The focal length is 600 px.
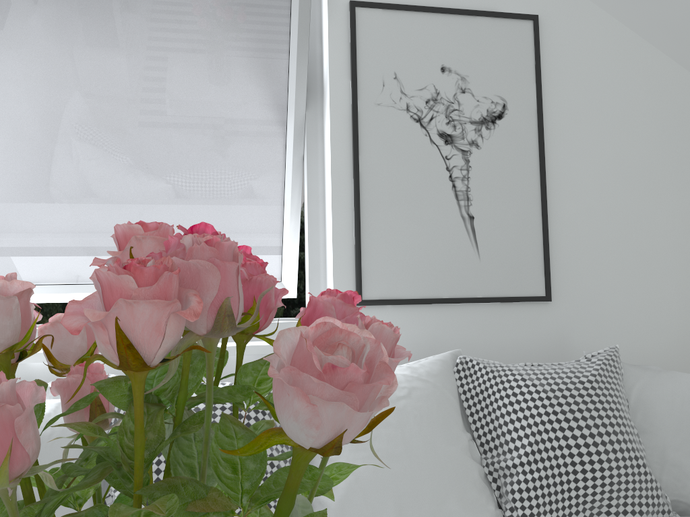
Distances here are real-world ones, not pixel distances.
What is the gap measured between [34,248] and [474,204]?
165cm

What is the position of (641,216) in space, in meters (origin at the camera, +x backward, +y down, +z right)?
(-2.27, -0.16, 1.13)

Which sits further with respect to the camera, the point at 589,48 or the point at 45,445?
the point at 589,48

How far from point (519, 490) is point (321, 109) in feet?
4.72

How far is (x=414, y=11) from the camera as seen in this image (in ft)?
7.05

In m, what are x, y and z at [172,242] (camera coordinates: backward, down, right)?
(-0.39, -0.01, -0.11)

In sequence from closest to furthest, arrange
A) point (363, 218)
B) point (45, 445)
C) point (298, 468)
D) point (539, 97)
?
1. point (298, 468)
2. point (45, 445)
3. point (363, 218)
4. point (539, 97)

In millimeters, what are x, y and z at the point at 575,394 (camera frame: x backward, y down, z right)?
(-1614, 367, 622)

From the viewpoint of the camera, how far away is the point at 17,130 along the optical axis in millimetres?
2075

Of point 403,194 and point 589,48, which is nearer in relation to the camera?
point 403,194

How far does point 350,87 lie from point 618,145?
1.05m

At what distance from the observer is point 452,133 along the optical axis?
214cm

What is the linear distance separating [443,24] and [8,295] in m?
2.07

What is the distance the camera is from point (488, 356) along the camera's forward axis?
2.11m

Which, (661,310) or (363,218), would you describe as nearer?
(363,218)

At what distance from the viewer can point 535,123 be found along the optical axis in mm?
2207

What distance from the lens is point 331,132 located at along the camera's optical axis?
2065 mm

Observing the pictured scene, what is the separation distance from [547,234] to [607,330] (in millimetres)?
424

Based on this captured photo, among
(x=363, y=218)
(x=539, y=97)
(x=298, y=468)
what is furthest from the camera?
(x=539, y=97)

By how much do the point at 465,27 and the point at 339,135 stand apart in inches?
24.8

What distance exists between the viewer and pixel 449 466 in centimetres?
147

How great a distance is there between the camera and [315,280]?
215cm

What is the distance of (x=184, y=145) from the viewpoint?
220 cm
